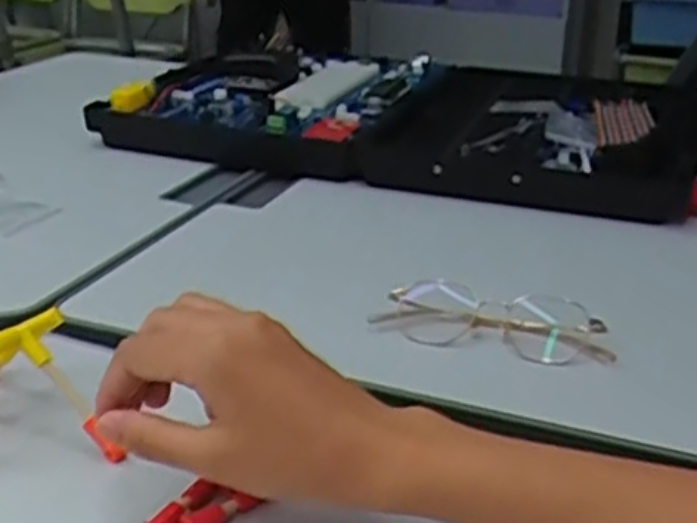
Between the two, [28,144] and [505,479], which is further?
[28,144]

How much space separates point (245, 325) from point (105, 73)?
798 mm

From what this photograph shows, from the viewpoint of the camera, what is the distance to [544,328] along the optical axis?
0.572m

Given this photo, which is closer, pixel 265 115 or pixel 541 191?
pixel 541 191

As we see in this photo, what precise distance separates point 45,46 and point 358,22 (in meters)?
0.921

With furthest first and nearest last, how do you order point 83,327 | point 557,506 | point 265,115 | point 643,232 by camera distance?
point 265,115 > point 643,232 > point 83,327 > point 557,506

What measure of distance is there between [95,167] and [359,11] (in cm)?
184.9

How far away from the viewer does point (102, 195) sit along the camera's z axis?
79.5cm

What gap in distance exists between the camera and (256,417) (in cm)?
36.5

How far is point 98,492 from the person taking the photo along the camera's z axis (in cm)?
43.3

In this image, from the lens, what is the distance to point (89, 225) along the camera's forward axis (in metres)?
0.740

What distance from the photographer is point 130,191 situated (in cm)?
80.8

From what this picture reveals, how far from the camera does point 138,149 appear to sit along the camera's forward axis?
0.896m

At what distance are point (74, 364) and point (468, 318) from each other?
24.3 centimetres

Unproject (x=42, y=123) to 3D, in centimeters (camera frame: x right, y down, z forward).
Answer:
(-31.7, -14.3, 94.4)

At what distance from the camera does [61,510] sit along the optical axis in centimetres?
42.2

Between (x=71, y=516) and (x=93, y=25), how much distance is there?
2578mm

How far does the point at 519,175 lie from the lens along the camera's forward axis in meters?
0.777

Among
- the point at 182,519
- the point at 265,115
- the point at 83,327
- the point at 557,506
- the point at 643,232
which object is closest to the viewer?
the point at 557,506

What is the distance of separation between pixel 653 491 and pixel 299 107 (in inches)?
24.69

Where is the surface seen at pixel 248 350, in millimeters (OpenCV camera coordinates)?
(-41, 37, 371)

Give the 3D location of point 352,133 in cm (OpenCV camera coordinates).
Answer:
(0.4, -12.0, 84.9)

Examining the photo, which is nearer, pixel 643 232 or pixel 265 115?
pixel 643 232
